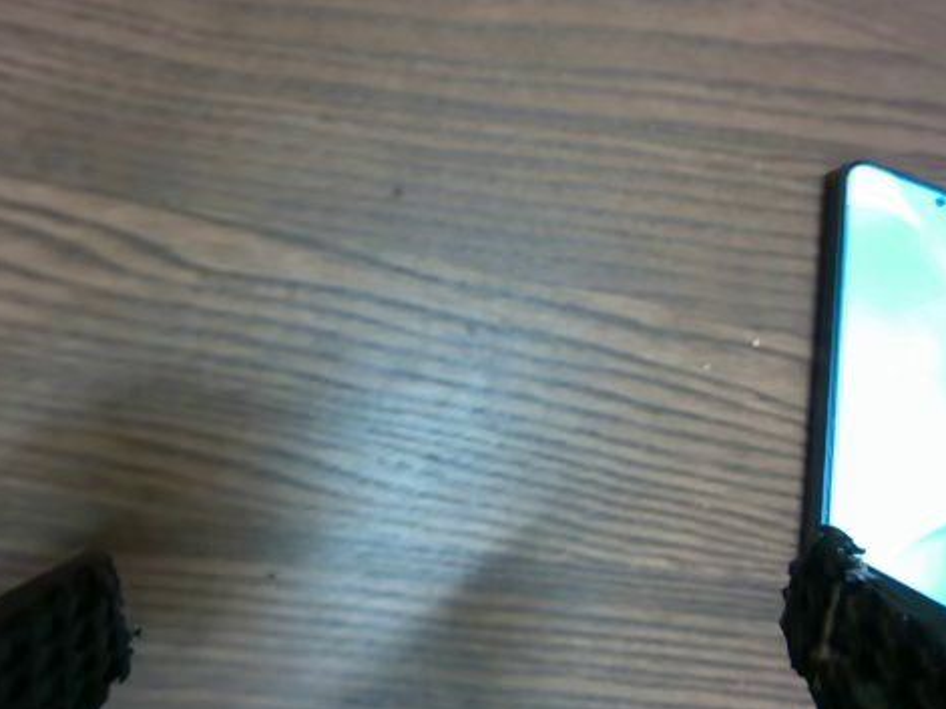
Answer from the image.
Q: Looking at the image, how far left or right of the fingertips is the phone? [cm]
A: 14.5 cm to the right.
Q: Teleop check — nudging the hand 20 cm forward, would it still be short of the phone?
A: No.
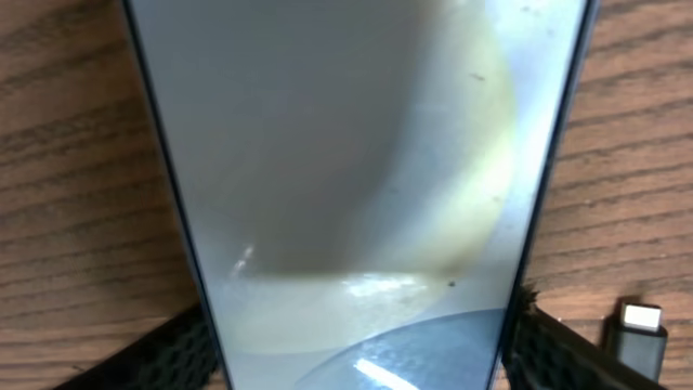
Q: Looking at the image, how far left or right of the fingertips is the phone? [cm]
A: 0.3 cm to the right.
